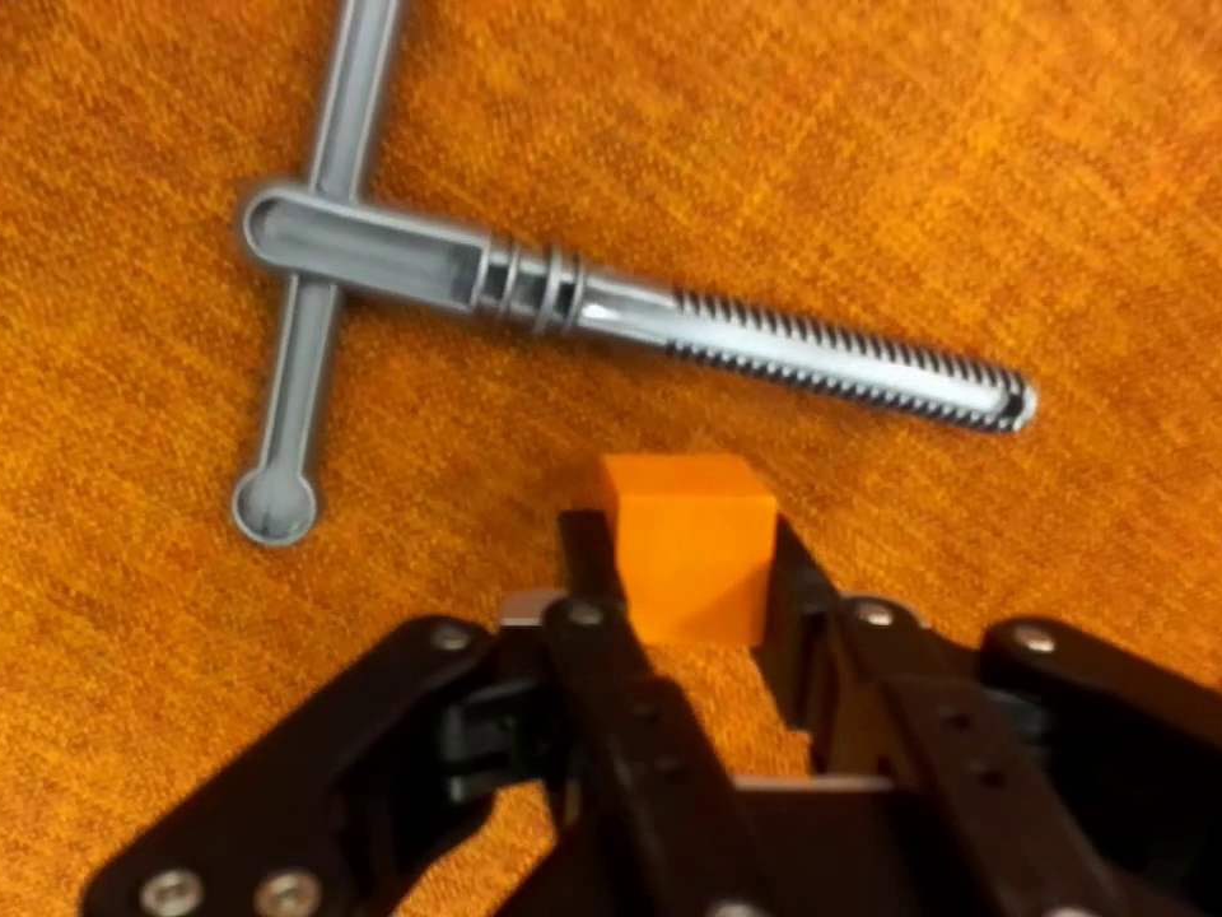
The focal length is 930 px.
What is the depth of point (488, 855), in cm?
20.2
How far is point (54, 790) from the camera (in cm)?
18.9
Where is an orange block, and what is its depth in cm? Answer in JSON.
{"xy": [690, 504], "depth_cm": 14.8}
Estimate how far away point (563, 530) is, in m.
0.16
